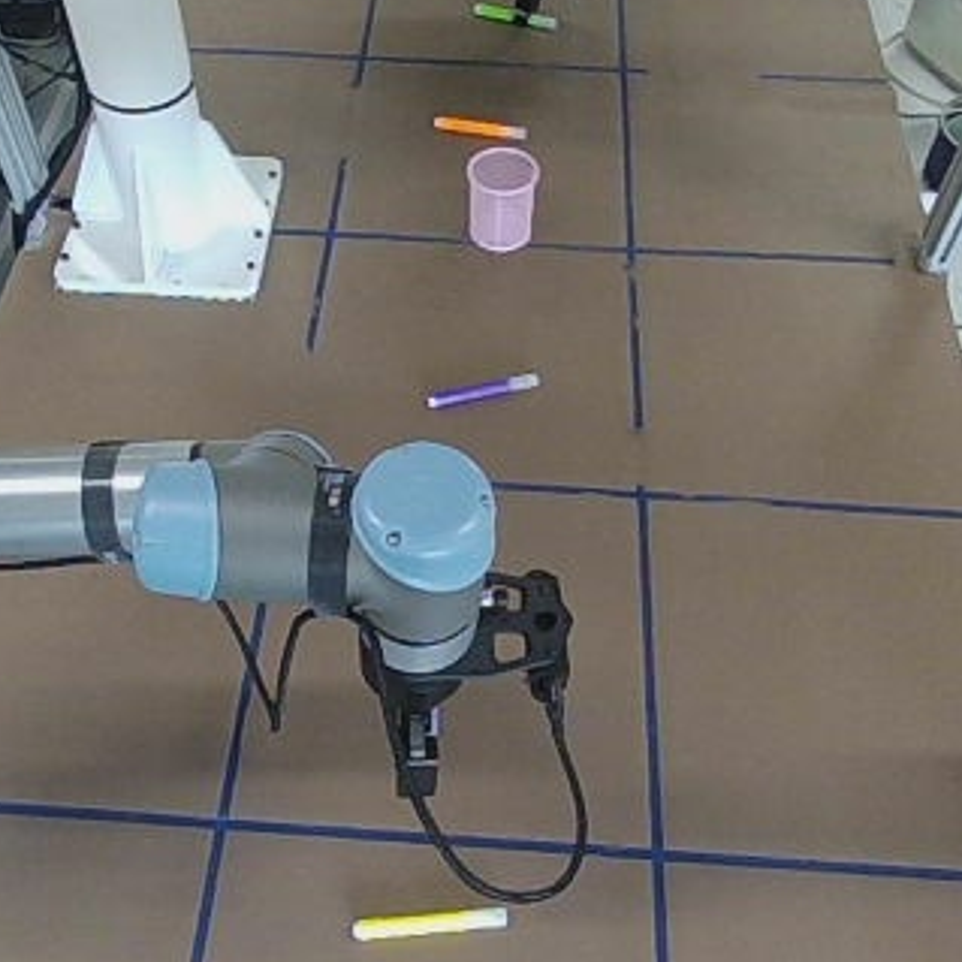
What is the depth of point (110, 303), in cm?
140.8
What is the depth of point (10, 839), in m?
1.014
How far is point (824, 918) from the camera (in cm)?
97.7
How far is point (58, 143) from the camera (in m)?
1.382
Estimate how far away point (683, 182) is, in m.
1.549
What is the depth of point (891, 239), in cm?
147.7
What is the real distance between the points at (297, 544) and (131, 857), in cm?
54.9
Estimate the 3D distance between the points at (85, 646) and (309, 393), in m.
0.396
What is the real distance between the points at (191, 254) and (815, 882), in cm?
103.5
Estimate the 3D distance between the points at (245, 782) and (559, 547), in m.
0.409
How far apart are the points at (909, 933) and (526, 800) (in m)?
0.348
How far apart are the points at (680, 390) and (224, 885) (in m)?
0.757
